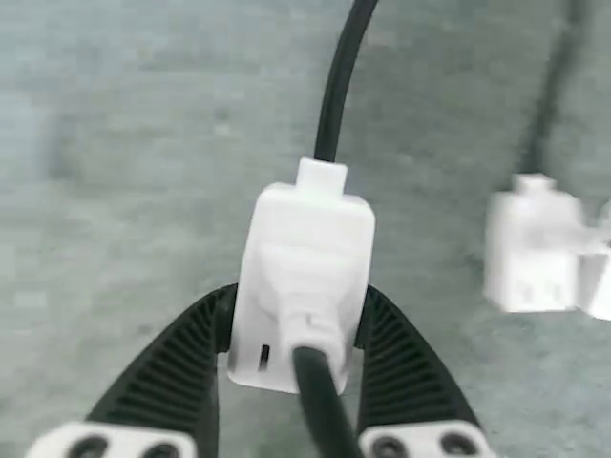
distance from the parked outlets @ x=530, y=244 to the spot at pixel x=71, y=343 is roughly 9 inches
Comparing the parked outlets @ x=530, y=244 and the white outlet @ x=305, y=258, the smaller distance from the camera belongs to the white outlet.
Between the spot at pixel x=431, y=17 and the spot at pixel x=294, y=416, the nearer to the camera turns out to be the spot at pixel x=431, y=17.
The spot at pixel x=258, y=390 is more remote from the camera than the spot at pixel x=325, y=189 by 4 inches.
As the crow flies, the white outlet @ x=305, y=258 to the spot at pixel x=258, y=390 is 5 inches.
